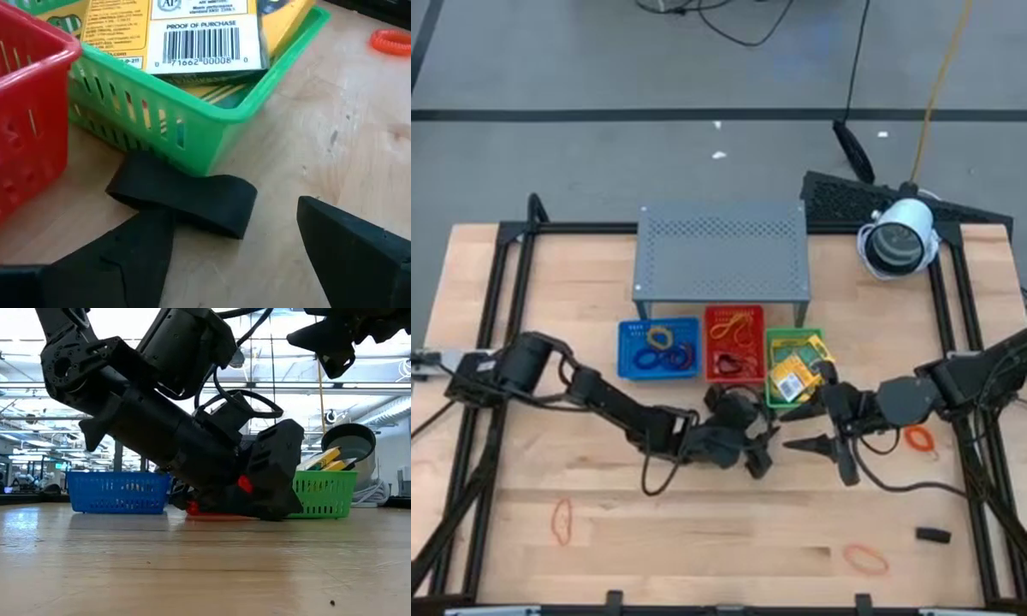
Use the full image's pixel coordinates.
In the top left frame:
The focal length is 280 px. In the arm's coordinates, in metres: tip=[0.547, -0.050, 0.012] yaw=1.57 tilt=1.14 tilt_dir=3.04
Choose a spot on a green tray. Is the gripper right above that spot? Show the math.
Green tray: pixel (201, 116)
Where the gripper would land: (236, 205)
Offset right in the image ≈ -0.021 m
Offset up in the image ≈ -0.004 m
Image right, in the arm's axes = (cos(yaw), sin(yaw)) = (cos(1.57), sin(1.57)) = (0.001, 1.000)
Image up, in the arm's axes = (-sin(yaw), cos(yaw)) = (-1.000, 0.001)
Move = offset right × image right + offset up × image up = -0.021 × (0.001, 1.000) + (-0.004) × (-1.000, 0.001) = (0.004, -0.021) m
New position = tip + move = (0.547, -0.050) + (0.004, -0.021) = (0.551, -0.071) m
Distance to move = √(0.004² + (-0.021)²) = 0.021 m
Lined up (within 0.02 m)? 0.021 ≥ 0.02, so no
